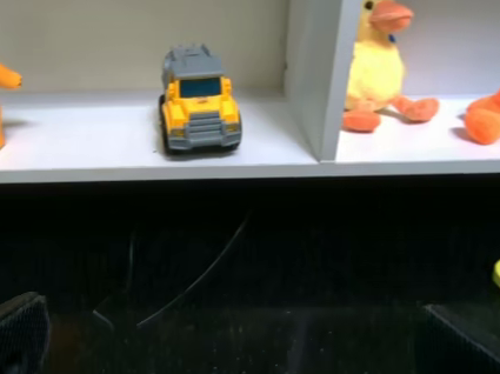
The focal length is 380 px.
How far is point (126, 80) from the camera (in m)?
0.45
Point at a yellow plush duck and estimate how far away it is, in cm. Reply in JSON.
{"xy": [377, 72], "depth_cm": 33.4}
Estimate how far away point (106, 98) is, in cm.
43.0
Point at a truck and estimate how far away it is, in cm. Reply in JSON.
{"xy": [199, 111], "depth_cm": 28.7}
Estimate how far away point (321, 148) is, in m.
0.29
